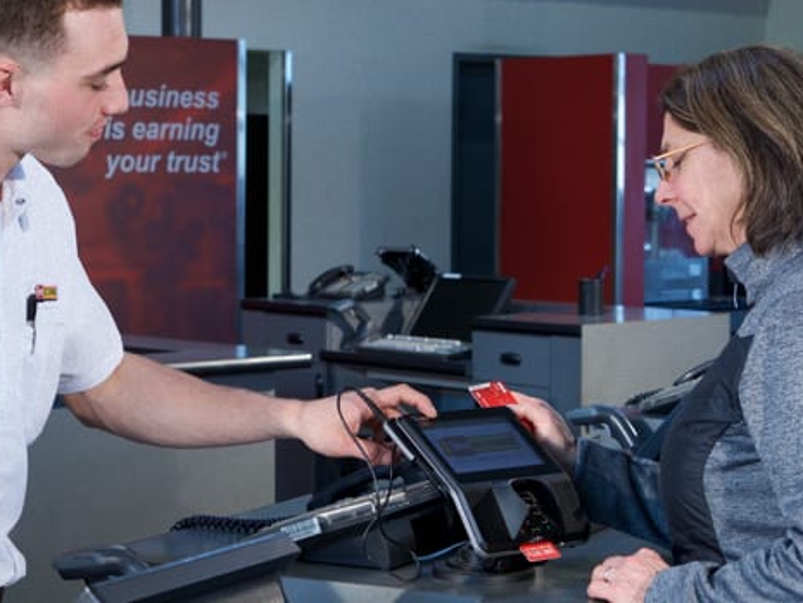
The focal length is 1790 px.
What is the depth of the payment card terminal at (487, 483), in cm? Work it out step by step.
Endpoints: (385, 425), (588, 535)
Physical span ≈ 26.2 cm
Span in pixels = √((588 − 385)² + (535 − 425)²) = 231 px
Depth = focal length × physical span ÷ span in pixels = 1790 × 26.2 ÷ 231 = 203.0 cm
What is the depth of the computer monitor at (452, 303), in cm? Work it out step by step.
Endpoints: (405, 331), (513, 281)
Physical span ≈ 41.1 cm
Span in pixels = √((513 − 405)² + (331 − 281)²) = 119 px
Depth = focal length × physical span ÷ span in pixels = 1790 × 41.1 ÷ 119 = 618.2 cm
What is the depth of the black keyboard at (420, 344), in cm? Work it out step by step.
Endpoints: (363, 341), (469, 349)
Physical span ≈ 35.9 cm
Span in pixels = √((469 − 363)² + (349 − 341)²) = 106 px
Depth = focal length × physical span ÷ span in pixels = 1790 × 35.9 ÷ 106 = 606.2 cm
